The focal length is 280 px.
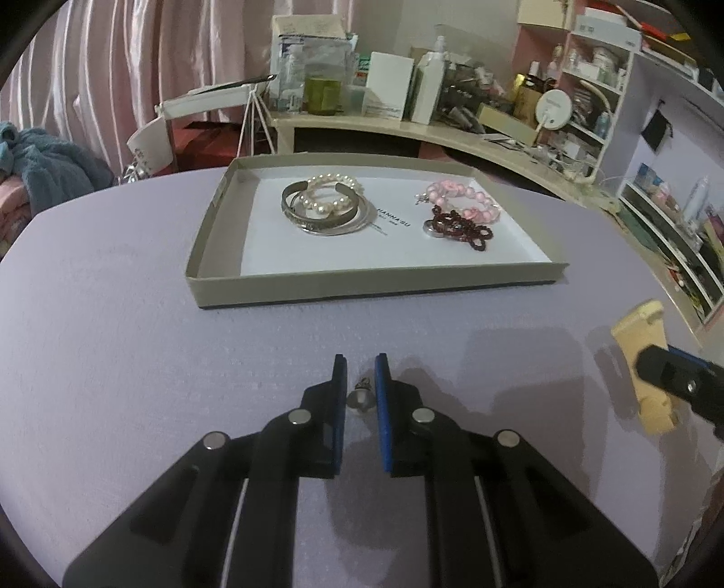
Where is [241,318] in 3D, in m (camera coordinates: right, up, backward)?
(-0.071, -0.014, -0.155)

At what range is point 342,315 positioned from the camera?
16.7 cm

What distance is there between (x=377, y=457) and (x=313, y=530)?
0.153 feet

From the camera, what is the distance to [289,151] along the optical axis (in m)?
0.552

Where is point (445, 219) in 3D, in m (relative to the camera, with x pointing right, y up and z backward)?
(0.080, 0.072, -0.247)

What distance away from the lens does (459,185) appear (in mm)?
305

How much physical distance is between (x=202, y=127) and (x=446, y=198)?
26.66 inches

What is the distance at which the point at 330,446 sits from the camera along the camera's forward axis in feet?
0.234

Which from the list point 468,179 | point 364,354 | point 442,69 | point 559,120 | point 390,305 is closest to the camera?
point 364,354

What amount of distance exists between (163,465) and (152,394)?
4.1 cm

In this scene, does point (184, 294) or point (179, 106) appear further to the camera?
point (179, 106)

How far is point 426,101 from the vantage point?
23.89 inches

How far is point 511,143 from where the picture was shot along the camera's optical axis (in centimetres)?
70.8

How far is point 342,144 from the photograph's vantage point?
633 mm

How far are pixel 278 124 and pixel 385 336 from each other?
0.558 m

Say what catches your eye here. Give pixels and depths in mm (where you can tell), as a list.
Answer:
- pearl bracelet (326, 190)
- pink bead bracelet (462, 199)
- shallow cardboard tray (362, 285): 167 mm
- small silver-capped pearl charm (361, 398): 124 mm
- dark red bead string (462, 229)
- cluttered beige desk (407, 127): 600 mm

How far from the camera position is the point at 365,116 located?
2.019ft

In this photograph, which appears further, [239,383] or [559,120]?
[559,120]
